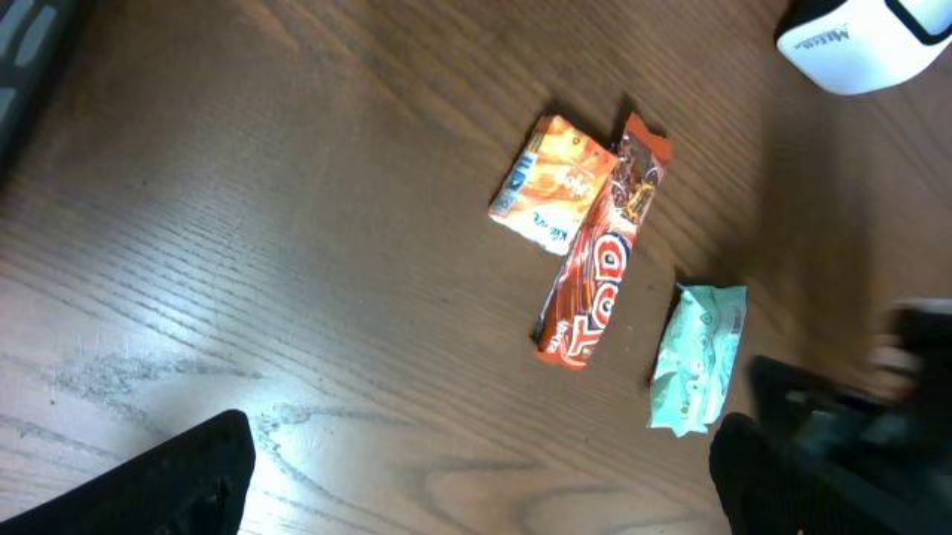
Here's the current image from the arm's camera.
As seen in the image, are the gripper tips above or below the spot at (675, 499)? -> Above.
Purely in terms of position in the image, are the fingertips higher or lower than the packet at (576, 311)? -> Lower.
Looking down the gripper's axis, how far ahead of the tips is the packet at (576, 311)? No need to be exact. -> 21 cm.
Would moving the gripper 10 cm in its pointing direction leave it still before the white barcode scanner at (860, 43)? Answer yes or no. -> Yes.
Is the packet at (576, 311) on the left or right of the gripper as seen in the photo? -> Right.
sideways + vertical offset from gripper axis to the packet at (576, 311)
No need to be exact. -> Right 7 cm, down 10 cm.
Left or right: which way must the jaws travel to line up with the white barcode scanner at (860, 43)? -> Right.
